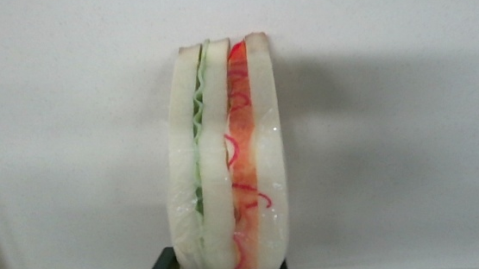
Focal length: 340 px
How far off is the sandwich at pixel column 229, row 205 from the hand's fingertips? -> About 0.043 metres straight-line.
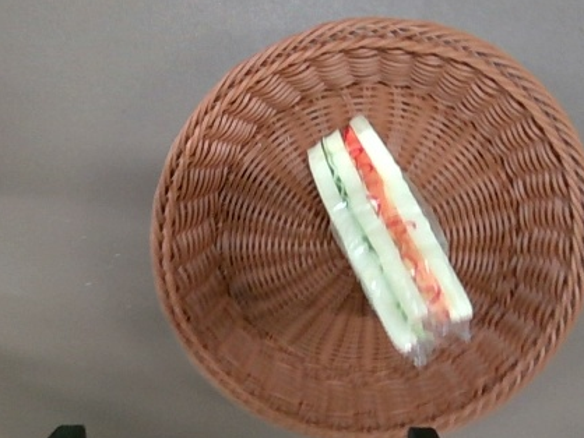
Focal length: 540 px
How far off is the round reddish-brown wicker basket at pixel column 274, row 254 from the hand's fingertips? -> About 0.248 metres straight-line.
